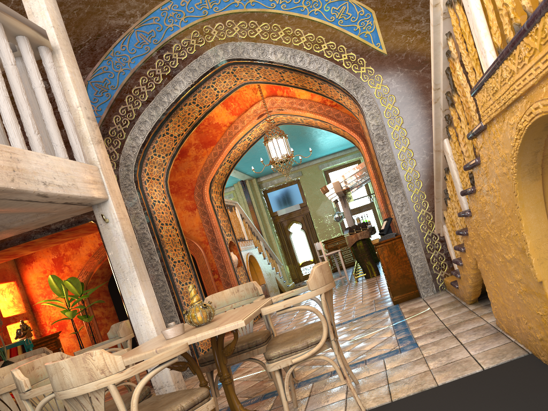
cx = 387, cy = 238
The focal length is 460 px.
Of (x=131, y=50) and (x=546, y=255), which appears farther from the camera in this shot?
(x=131, y=50)

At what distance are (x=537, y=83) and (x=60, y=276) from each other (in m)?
11.2

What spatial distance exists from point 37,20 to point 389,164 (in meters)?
4.48

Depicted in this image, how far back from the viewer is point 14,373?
3.07 meters

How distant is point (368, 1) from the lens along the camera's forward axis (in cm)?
701

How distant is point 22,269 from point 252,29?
25.0ft

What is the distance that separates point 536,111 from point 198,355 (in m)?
6.61

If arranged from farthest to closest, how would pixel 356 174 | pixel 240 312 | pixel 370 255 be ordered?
pixel 356 174, pixel 370 255, pixel 240 312

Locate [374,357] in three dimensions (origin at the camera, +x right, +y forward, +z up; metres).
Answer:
(-0.08, 4.78, -1.25)

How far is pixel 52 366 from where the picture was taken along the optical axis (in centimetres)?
254

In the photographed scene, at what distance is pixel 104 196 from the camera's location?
4759 millimetres

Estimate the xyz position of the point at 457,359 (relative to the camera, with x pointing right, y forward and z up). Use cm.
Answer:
(66, 393, -105)

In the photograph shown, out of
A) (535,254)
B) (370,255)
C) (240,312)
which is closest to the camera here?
(535,254)

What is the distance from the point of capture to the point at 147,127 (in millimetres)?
6797

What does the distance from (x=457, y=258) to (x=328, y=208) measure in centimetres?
1287

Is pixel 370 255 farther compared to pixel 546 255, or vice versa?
pixel 370 255

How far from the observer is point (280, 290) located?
1533cm

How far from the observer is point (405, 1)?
7036mm

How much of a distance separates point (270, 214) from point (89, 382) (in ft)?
51.9

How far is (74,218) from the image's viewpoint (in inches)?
271

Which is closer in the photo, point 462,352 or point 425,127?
point 462,352

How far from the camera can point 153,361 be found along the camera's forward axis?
8.73 ft

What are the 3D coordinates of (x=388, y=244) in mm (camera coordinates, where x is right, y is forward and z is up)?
(79, 7198, -97)
